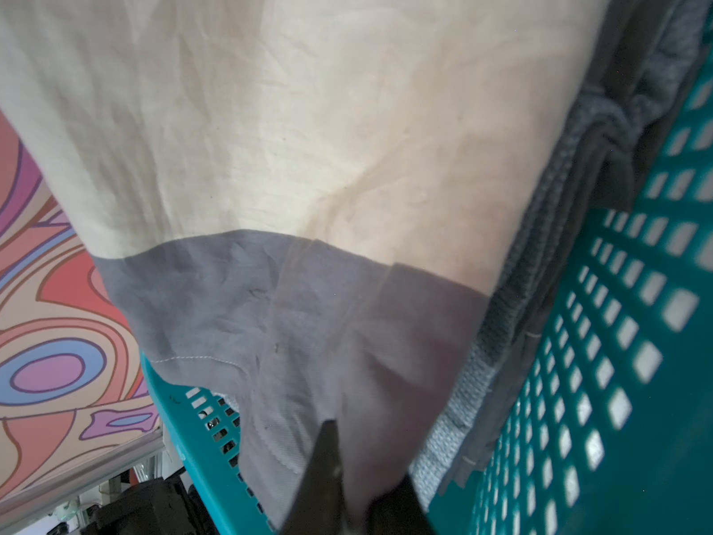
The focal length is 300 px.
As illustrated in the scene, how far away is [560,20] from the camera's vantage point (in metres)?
0.066

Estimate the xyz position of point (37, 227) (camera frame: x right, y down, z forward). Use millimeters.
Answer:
(-386, -45, 373)

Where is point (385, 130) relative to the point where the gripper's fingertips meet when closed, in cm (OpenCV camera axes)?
(0.6, -9.3, 0.5)

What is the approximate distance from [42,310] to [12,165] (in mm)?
178

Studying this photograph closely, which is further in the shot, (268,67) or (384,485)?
(268,67)

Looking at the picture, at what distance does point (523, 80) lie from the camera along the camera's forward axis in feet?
0.227

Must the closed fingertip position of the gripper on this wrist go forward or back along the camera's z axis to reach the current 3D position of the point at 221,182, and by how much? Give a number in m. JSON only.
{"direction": "forward", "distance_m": 0.042}

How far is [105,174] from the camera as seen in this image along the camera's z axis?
119mm

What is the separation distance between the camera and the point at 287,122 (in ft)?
0.389

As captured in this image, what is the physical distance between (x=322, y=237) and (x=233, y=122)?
0.059 metres

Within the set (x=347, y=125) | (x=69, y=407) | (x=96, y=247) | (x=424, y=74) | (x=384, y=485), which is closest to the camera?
(x=384, y=485)

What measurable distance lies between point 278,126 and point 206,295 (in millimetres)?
90

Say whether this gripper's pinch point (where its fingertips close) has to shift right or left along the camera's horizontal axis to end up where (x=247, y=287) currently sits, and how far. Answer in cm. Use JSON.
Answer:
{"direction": "left", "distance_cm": 5.9}

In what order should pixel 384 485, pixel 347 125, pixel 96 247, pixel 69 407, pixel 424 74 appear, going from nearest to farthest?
1. pixel 384 485
2. pixel 424 74
3. pixel 347 125
4. pixel 96 247
5. pixel 69 407

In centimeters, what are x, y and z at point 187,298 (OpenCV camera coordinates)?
(-8.9, 1.6, 16.0)

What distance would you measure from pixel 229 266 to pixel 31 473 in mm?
623

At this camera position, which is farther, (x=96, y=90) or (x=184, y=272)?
(x=184, y=272)

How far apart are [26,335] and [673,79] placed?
2.063 ft

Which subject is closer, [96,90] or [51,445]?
[96,90]

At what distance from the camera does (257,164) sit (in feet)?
0.428

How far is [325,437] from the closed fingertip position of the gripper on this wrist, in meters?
0.017

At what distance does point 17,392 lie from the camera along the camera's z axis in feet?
1.395

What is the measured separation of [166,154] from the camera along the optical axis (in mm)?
126

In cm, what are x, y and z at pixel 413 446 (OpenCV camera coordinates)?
(1.5, 4.4, 7.9)

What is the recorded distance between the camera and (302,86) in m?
0.111

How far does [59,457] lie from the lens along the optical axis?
0.497 metres

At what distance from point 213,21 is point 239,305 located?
11.2 cm
